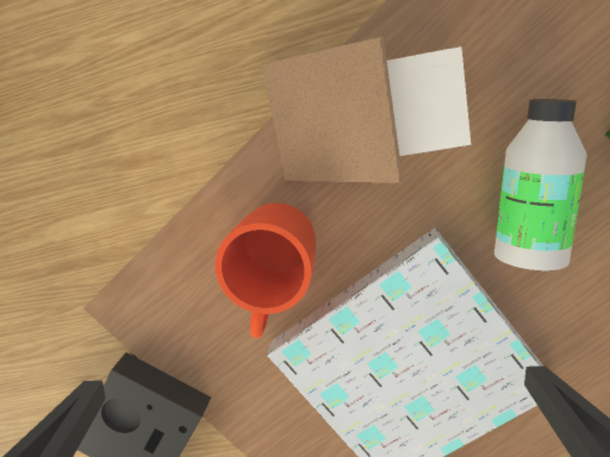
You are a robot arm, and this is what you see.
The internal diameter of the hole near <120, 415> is 3.8 centimeters.
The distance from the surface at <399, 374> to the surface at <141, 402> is 23.5 centimeters.
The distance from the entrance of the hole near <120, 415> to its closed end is 0.7 centimeters.
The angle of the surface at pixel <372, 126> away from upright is 52 degrees.
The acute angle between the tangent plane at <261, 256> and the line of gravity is 89 degrees.
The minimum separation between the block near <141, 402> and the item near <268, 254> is 10.9 centimeters.
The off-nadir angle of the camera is 19 degrees.
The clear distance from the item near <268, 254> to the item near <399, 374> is 2.4 centimeters.
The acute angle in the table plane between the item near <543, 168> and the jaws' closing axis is 88 degrees.
